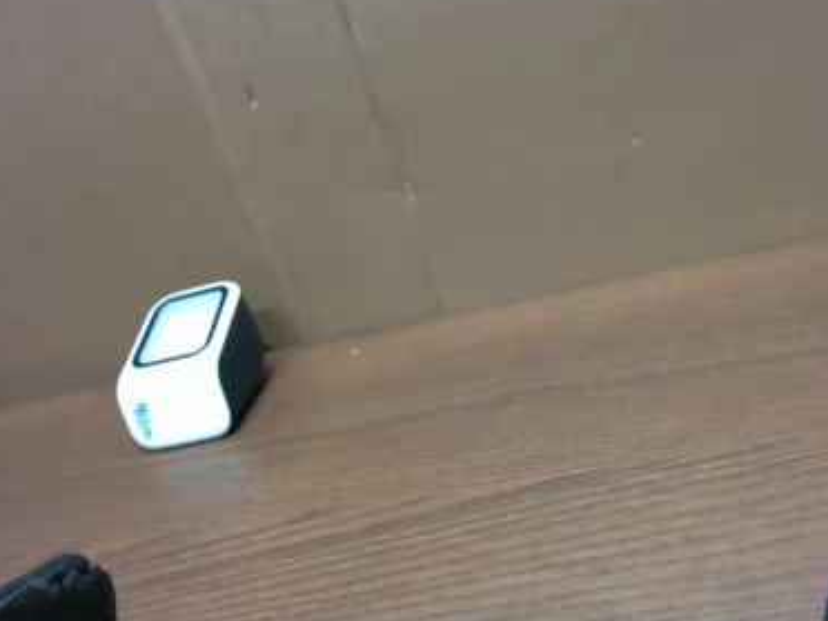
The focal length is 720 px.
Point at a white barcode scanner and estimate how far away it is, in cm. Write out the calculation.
Location: (190, 379)
Edges: (118, 385), (264, 346)
Size in pixels = √((264 - 118)² + (385 - 346)²) = 151 px
Physical size ≈ 12.1 cm
Depth = focal length × physical size / size in pixels = 720 × 12.1 / 151 = 57.7 cm
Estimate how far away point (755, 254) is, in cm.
59.2
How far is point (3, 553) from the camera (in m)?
0.503
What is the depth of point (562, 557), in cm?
35.2
